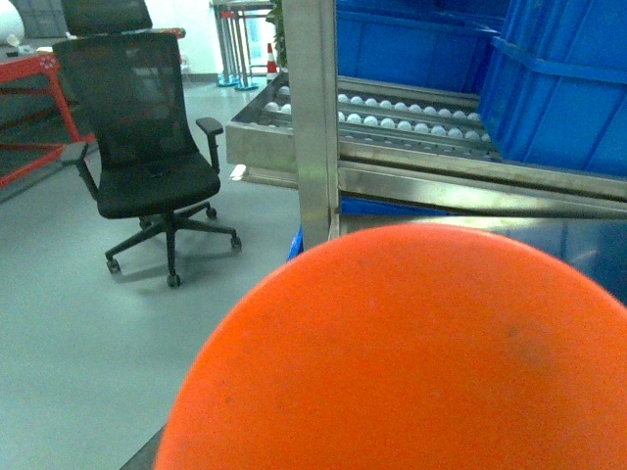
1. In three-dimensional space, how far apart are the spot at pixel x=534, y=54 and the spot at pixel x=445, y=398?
About 714 mm.
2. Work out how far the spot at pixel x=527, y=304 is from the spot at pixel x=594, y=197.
About 712 mm.
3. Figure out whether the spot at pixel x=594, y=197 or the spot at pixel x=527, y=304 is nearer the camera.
The spot at pixel x=527, y=304.
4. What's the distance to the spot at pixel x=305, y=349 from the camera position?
About 71 mm.
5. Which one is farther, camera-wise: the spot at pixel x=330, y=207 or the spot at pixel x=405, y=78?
The spot at pixel x=405, y=78.
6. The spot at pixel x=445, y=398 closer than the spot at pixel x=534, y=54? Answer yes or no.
Yes.
